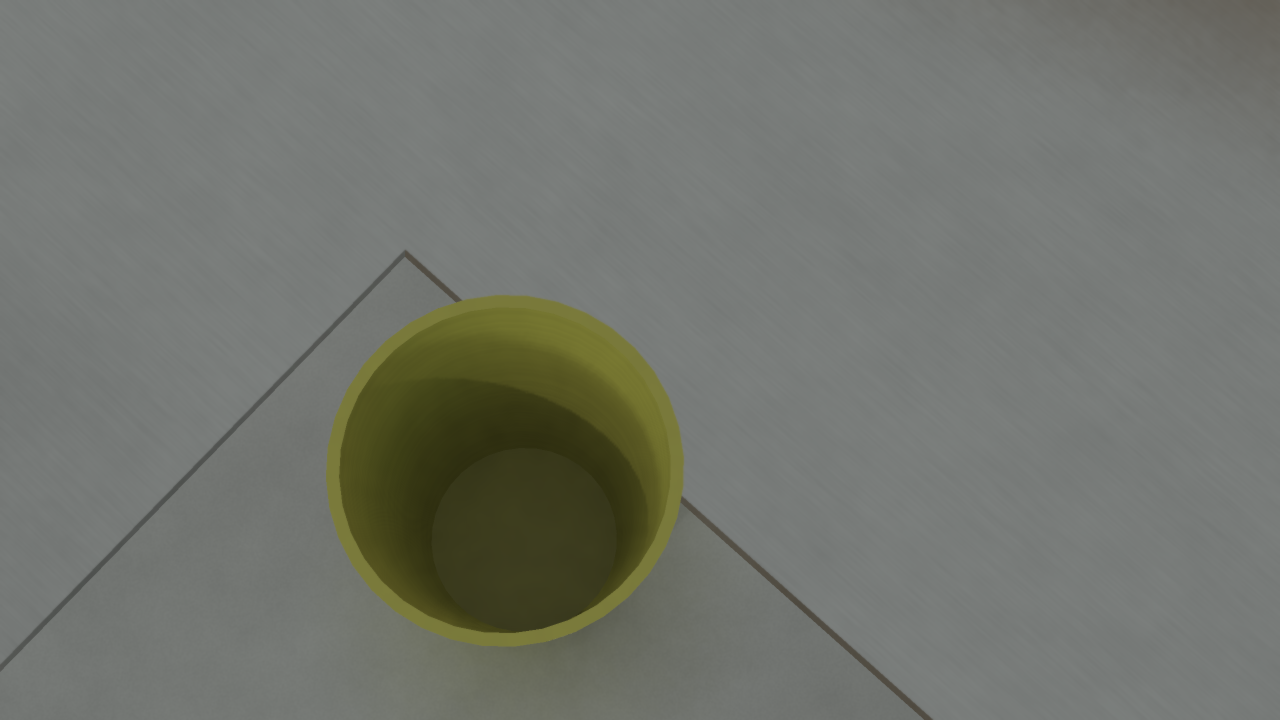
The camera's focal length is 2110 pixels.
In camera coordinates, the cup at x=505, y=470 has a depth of 0.6 m.
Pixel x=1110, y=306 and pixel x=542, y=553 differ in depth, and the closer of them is pixel x=542, y=553.
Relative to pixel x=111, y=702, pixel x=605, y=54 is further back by 1.0 m.
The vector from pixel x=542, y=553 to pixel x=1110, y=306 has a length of 1.0 m.
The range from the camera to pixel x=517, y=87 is 1.5 m.
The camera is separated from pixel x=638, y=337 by 1.5 m.
